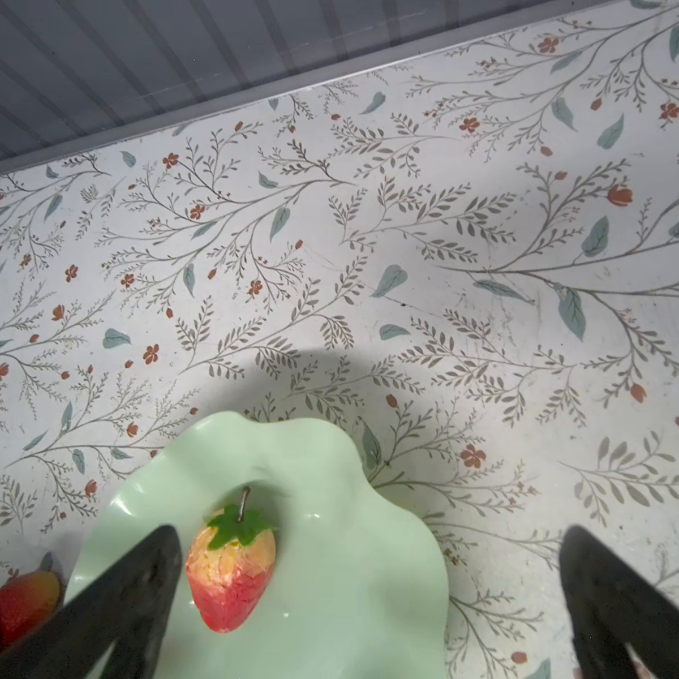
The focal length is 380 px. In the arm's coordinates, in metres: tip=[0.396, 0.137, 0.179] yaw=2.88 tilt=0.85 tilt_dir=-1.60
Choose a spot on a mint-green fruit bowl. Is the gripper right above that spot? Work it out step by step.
Mint-green fruit bowl: at (364, 588)
Going straight down, the gripper lands at: (420, 514)
Gap right in the image: about -0.043 m
Gap up in the image: about -0.044 m
Image right, in the arm's axes = (cos(yaw), sin(yaw)) = (cos(2.88), sin(2.88)) = (-0.966, 0.259)
Image up, in the arm's axes = (-sin(yaw), cos(yaw)) = (-0.259, -0.966)
Move = gap right * image right + gap up * image up = -0.043 * (-0.966, 0.259) + (-0.044) * (-0.259, -0.966) = (0.053, 0.031) m
Goal = tip + move = (0.396, 0.137) + (0.053, 0.031) = (0.449, 0.168) m
Length of the move = sqrt(0.053^2 + 0.031^2) = 0.061 m
Lined up (within 0.02 m)? 0.061 >= 0.02, so no
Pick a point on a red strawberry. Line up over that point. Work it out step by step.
Red strawberry: at (230, 575)
Going straight down, the gripper lands at: (420, 514)
Gap right in the image: about -0.110 m
Gap up in the image: about -0.033 m
Image right, in the arm's axes = (cos(yaw), sin(yaw)) = (cos(2.88), sin(2.88)) = (-0.966, 0.259)
Image up, in the arm's axes = (-sin(yaw), cos(yaw)) = (-0.259, -0.966)
Move = gap right * image right + gap up * image up = -0.110 * (-0.966, 0.259) + (-0.033) * (-0.259, -0.966) = (0.115, 0.003) m
Goal = tip + move = (0.396, 0.137) + (0.115, 0.003) = (0.511, 0.140) m
Length of the move = sqrt(0.115^2 + 0.003^2) = 0.115 m
Lined up to begin with (within 0.02 m)? 0.115 >= 0.02, so no
